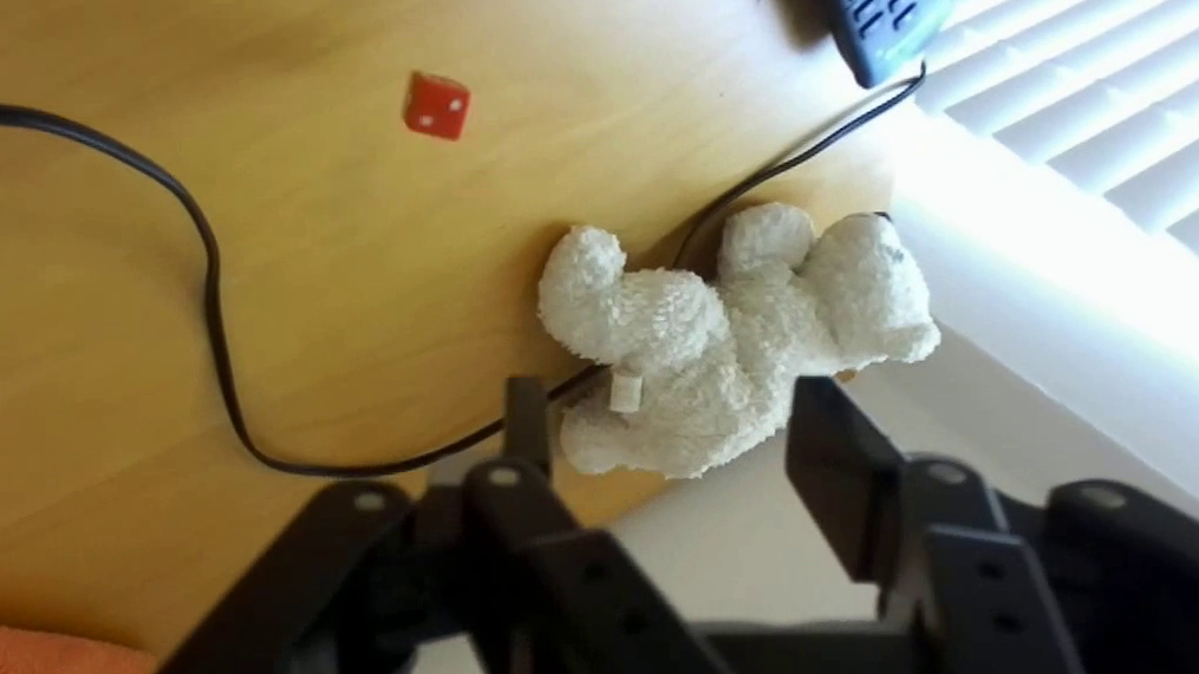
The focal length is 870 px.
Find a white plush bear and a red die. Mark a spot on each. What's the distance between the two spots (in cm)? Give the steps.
White plush bear: at (747, 354), depth ≈ 39.7 cm
Red die: at (437, 110), depth ≈ 30.3 cm
Difference across the image ≈ 16.0 cm
Depth difference = 39.7 − 30.3 = 9.4 cm
Distance = √(difference across the image² + depth difference²) = √(16.0² + 9.4²) = 18.6 cm
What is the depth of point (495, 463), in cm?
12.7
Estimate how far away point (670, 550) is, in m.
0.53
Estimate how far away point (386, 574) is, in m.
0.11
